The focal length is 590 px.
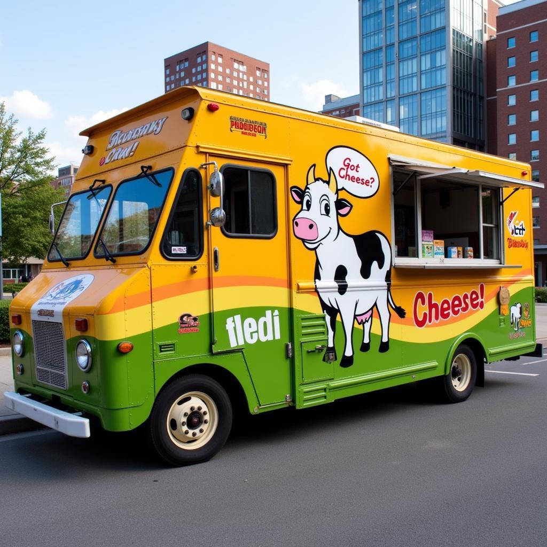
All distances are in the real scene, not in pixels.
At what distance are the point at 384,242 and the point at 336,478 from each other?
293 centimetres

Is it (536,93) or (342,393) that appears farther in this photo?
(536,93)

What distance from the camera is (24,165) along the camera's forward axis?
85.3ft

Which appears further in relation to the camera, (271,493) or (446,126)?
(446,126)

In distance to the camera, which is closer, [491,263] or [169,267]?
[169,267]

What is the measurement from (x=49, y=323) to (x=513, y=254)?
670 cm

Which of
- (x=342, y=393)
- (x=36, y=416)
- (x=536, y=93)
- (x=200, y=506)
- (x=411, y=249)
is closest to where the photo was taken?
(x=200, y=506)

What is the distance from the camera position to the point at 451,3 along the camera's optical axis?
70.8 m

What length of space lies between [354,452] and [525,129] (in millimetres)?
71173

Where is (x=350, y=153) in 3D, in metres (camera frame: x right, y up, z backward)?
(0.87, 1.36, -6.61)

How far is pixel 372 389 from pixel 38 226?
21.8 m

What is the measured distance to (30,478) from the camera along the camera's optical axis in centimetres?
509

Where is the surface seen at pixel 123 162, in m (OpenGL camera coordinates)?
(-1.51, 1.11, -5.86)

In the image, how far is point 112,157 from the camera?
19.9 feet

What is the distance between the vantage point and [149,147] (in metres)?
5.61

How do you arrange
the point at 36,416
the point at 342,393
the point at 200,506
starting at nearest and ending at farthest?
the point at 200,506, the point at 36,416, the point at 342,393

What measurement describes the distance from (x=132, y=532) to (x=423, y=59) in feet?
256

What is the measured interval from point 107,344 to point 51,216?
260 cm

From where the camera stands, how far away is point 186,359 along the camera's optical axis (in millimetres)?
5102

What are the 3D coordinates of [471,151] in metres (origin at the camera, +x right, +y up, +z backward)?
(2.83, 1.74, -8.38)

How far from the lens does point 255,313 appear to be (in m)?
5.60

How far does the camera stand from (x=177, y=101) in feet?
18.3

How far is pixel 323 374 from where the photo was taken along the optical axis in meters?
6.11
